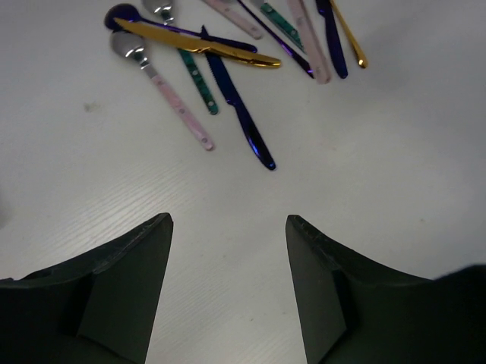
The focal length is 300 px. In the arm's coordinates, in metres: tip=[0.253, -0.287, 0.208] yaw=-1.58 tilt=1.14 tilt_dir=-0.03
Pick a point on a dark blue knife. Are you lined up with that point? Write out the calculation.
Dark blue knife: at (222, 76)
Spot straight below the gripper: (227, 244)
Error right in the image: about -0.011 m
Error up in the image: about 0.207 m
Image right, in the arm's axes = (cos(yaw), sin(yaw)) = (cos(-1.58), sin(-1.58)) = (-0.009, -1.000)
Image up, in the arm's axes = (-sin(yaw), cos(yaw)) = (1.000, -0.009)
Move = error right * image right + error up * image up = -0.011 * (-0.009, -1.000) + 0.207 * (1.000, -0.009) = (0.207, 0.009) m
Goal = tip + move = (0.253, -0.287) + (0.207, 0.009) = (0.460, -0.278) m
Length of the move = sqrt(0.207^2 + 0.009^2) = 0.207 m
Lined up (within 0.02 m)? 0.207 >= 0.02, so no
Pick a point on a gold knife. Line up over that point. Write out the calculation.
Gold knife: at (191, 45)
Spot straight below the gripper: (227, 244)
Error right in the image: about -0.050 m
Error up in the image: about 0.245 m
Image right, in the arm's axes = (cos(yaw), sin(yaw)) = (cos(-1.58), sin(-1.58)) = (-0.009, -1.000)
Image up, in the arm's axes = (-sin(yaw), cos(yaw)) = (1.000, -0.009)
Move = error right * image right + error up * image up = -0.050 * (-0.009, -1.000) + 0.245 * (1.000, -0.009) = (0.245, 0.048) m
Goal = tip + move = (0.253, -0.287) + (0.245, 0.048) = (0.498, -0.239) m
Length of the move = sqrt(0.245^2 + 0.048^2) = 0.250 m
Lined up before the move (within 0.02 m)? 0.250 >= 0.02, so no
